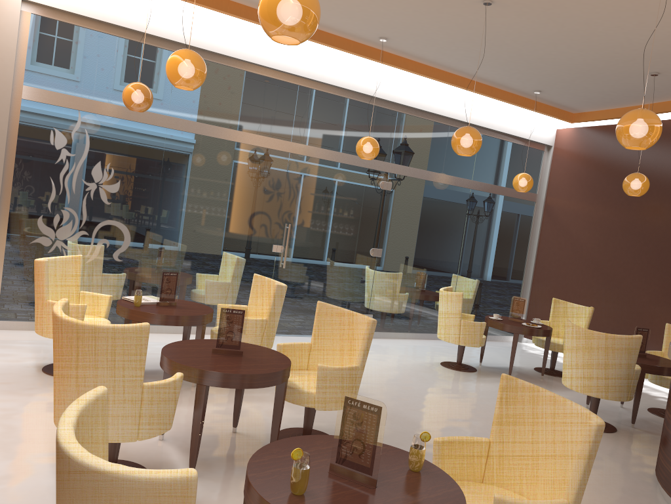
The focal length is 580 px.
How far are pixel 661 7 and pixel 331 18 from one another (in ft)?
11.1

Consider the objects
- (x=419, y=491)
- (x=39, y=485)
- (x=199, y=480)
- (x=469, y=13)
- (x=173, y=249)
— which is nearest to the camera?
(x=419, y=491)

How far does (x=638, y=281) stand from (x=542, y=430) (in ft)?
21.8

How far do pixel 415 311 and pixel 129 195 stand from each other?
4637 mm

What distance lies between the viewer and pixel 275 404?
387cm

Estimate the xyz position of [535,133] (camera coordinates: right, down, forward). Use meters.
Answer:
(3.40, -2.01, 9.89)

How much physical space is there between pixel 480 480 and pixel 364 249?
225 inches

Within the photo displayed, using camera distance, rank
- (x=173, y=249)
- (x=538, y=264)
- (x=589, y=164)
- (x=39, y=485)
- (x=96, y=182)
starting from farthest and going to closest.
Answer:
(x=538, y=264)
(x=589, y=164)
(x=173, y=249)
(x=96, y=182)
(x=39, y=485)

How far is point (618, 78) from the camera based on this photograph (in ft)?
24.5

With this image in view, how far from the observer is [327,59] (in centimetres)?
780

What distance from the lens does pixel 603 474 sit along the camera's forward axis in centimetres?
459

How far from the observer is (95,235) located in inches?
264

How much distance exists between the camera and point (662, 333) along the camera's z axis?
815 cm

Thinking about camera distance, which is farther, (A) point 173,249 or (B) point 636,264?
(B) point 636,264

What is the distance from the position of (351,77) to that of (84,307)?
15.8 feet

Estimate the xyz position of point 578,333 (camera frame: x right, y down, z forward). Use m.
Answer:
(2.39, 0.80, 5.71)

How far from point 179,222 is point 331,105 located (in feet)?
8.65

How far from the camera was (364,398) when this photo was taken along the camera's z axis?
2291mm

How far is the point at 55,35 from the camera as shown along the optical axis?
20.6 feet

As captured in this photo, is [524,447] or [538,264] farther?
[538,264]

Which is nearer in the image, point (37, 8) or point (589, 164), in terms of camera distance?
point (37, 8)

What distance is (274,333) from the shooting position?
567 cm

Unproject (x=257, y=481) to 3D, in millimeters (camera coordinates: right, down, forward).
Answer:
(-293, 858, 2176)
